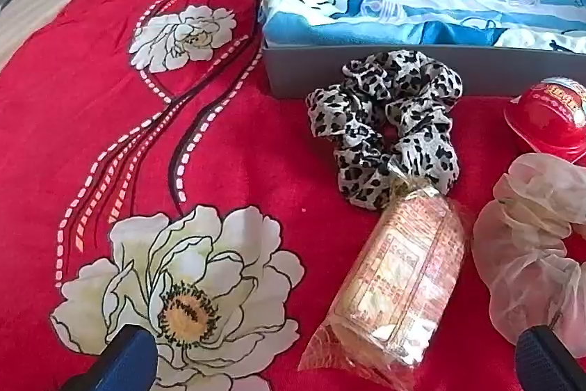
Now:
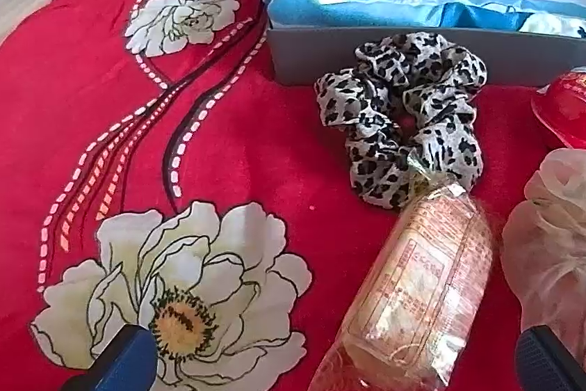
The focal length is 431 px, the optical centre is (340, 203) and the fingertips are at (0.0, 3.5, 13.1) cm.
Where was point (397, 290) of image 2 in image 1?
[376, 277]
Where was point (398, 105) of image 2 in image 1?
[381, 116]
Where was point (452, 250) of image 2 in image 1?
[426, 243]
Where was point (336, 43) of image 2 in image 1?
[324, 61]
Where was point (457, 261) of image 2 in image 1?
[431, 254]
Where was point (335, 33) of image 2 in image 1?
[324, 52]
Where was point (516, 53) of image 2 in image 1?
[490, 67]
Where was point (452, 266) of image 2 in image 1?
[426, 257]
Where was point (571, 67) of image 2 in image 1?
[542, 77]
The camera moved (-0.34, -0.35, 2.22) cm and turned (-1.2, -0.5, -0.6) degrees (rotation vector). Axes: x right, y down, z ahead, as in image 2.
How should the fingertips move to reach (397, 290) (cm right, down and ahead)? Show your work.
In image 1: (376, 277)
Lens distortion: small
With the camera's turn undone = (376, 277) rotated by (1.2, 0.5, 0.6) degrees = (379, 268)
Disparity in y = 268 - 290 = -22 px
Pixels from centre = 268 - 203 = 65 px
Depth = (focal length * move down - pixels from centre * move ahead) / disparity = (431 * (-0.35) - 65 * 2.22) / (-22) = (-150.85 - 144.3) / (-22) = -295.15 / (-22) = 13.4 cm
Right of the camera = (x - centre x) * depth / focal length = (397 - 340) * 13.4 / 431 = 1.8 cm
Down from the camera = (y - centre y) * depth / focal length = (290 - 203) * 13.4 / 431 = 2.7 cm
From the fingertips = (right, down, depth) - fingertips = (1.8, 2.7, 13.4) - (0.0, 3.5, 13.1) = (1.8, -0.8, 0.3) cm
Between the fingers? maybe
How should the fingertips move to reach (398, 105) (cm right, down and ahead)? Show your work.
In image 1: (381, 116)
Lens distortion: small
With the camera's turn undone = (381, 116) rotated by (1.2, 0.5, 0.6) degrees = (386, 107)
Disparity in x = 386 - 398 = -12 px
Pixels from centre = 386 - 340 = 46 px
Depth = (focal length * move right - pixels from centre * move ahead) / disparity = (431 * (-0.34) - 46 * 2.22) / (-12) = (-146.54 - 102.12) / (-12) = -248.66 / (-12) = 20.7 cm
Right of the camera ≈ 2.9 cm
Down from the camera ≈ -4.9 cm
From the fingertips = (right, down, depth) - fingertips = (2.9, -4.9, 20.7) - (0.0, 3.5, 13.1) = (2.9, -8.4, 7.6) cm
Between the fingers? no
